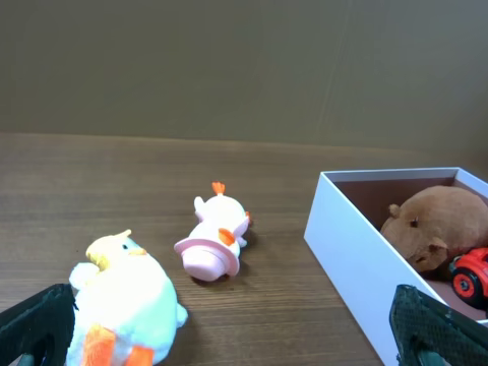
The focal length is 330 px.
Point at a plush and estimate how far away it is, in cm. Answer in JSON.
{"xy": [438, 227], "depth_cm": 32.0}
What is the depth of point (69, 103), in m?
0.566
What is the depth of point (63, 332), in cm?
8.9
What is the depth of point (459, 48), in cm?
59.0
